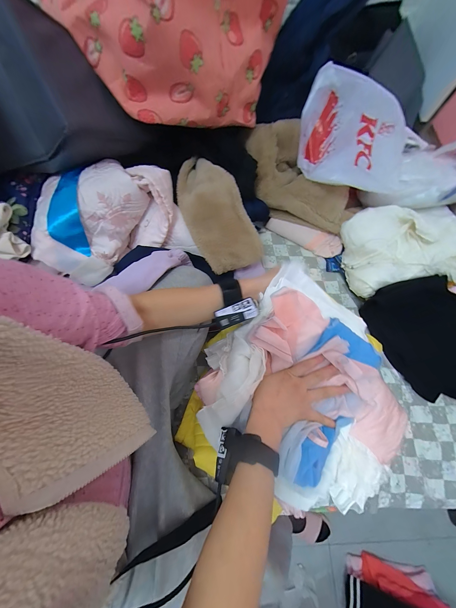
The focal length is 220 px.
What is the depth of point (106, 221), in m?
0.393
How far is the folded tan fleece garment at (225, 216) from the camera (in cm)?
50.4
